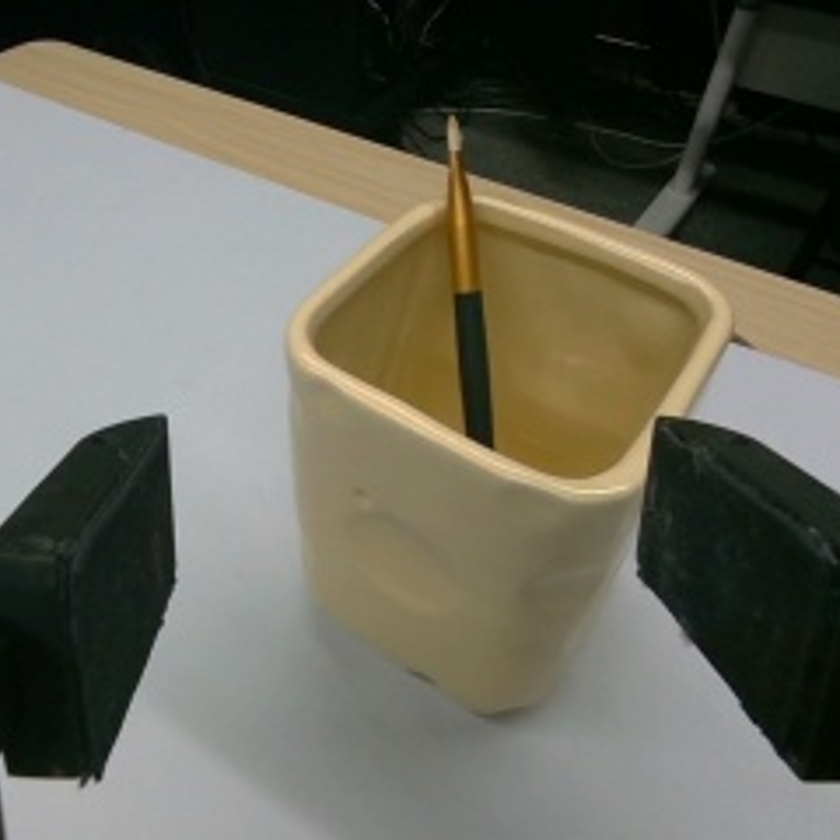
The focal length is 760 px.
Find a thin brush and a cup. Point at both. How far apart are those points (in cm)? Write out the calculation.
Thin brush: at (463, 292), depth ≈ 19.4 cm
Cup: at (502, 474), depth ≈ 13.8 cm
Offset across the image ≈ 4.2 cm
Depth offset = 19.4 - 13.8 = 5.6 cm
Total distance = sqrt(offset across the image^2 + depth offset^2) = sqrt(4.2^2 + 5.6^2) = 7.0 cm
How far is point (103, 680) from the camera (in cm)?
7.4
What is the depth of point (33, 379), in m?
0.31
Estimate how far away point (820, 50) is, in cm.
131.9
